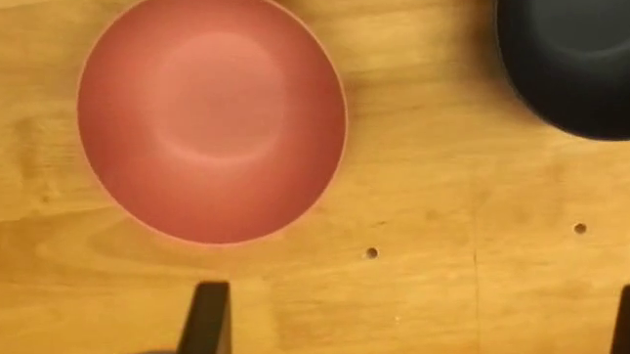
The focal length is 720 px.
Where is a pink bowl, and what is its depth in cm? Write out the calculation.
Position in the image: (209, 89)
Opposite edges: (143, 0), (280, 229)
Span in pixels = √((280 − 143)² + (229 − 0)²) = 267 px
Real span ≈ 18.6 cm
Depth = focal length × real span ÷ span in pixels = 720 × 18.6 ÷ 267 = 50.2 cm
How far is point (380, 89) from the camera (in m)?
0.505
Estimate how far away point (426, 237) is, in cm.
55.5
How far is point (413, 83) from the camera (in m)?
0.502
